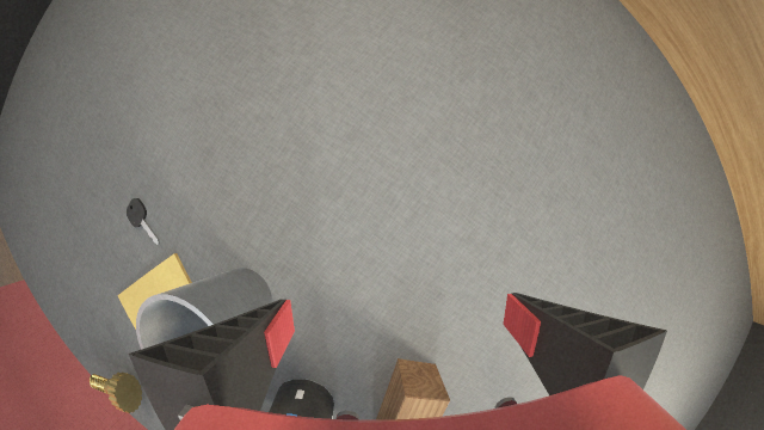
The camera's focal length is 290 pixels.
How far must the fingertips go to be at the bolt near 119,391?
1. 332 millimetres
2. 215 millimetres
1.
Which way and how far, horizontally and vertically, to line the fingers up with the cup near 202,300?
1. 102 millimetres to the left, 3 millimetres up
2. 102 millimetres to the right, 3 millimetres up
1.
Where's the key near 139,217 relative to you, gripper frame, all three ways?
1. 230 millimetres to the left, 34 millimetres down, 81 millimetres forward
2. 230 millimetres to the right, 34 millimetres up, 81 millimetres forward
3. 230 millimetres to the right, 34 millimetres down, 81 millimetres forward
4. 230 millimetres to the left, 34 millimetres up, 81 millimetres forward
4.
Which side would I find the block near 414,392 on relative to my fingers, left or right?
1. right
2. left
1.
